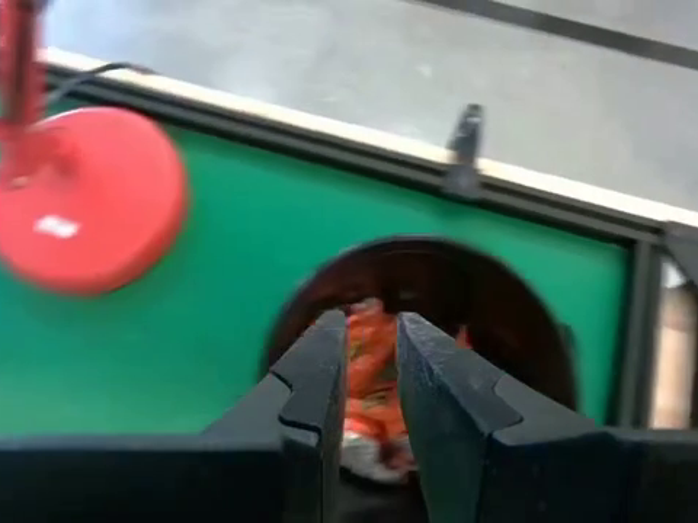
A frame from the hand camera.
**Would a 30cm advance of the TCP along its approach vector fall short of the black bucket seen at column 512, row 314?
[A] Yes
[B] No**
[B] No

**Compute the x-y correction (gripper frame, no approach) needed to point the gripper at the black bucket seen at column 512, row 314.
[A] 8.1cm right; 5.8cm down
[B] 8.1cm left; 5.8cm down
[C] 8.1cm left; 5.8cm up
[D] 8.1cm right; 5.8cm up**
[A] 8.1cm right; 5.8cm down

